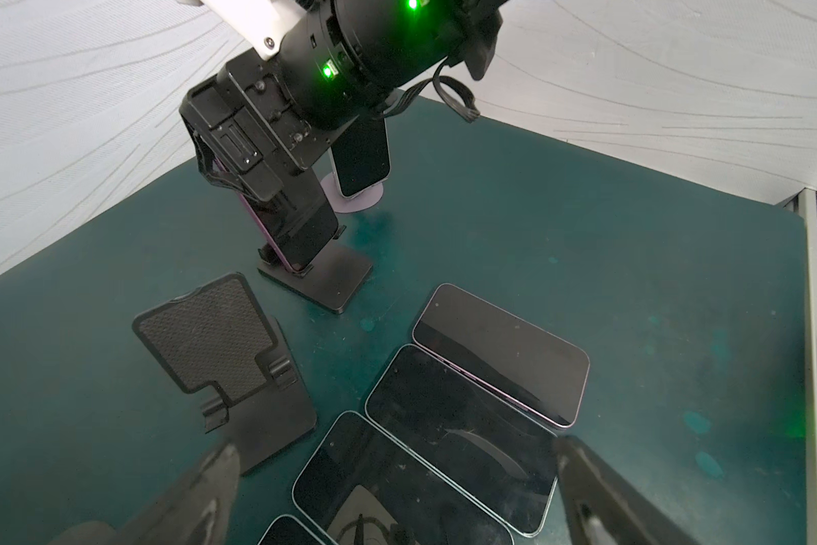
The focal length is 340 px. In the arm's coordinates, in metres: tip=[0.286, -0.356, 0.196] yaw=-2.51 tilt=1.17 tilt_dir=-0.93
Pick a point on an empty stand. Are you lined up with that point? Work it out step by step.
Empty stand: pixel (225, 335)
Going straight down, the gripper lands at: (401, 526)
Gap right in the picture ≈ -0.116 m
Gap up in the picture ≈ 0.095 m
Picture right, in the arm's axes = (cos(yaw), sin(yaw)) = (cos(-2.51), sin(-2.51)) = (-0.807, -0.590)
Picture up, in the arm's axes = (-sin(yaw), cos(yaw)) = (0.590, -0.807)
Move = gap right * picture right + gap up * picture up = -0.116 * (-0.807, -0.590) + 0.095 * (0.590, -0.807) = (0.150, -0.008) m
Target = tip + move = (0.286, -0.356) + (0.150, -0.008) = (0.436, -0.364) m
Length of the move = sqrt(0.150^2 + (-0.008)^2) = 0.150 m
Lined up (within 0.02 m)? 0.150 >= 0.02, so no
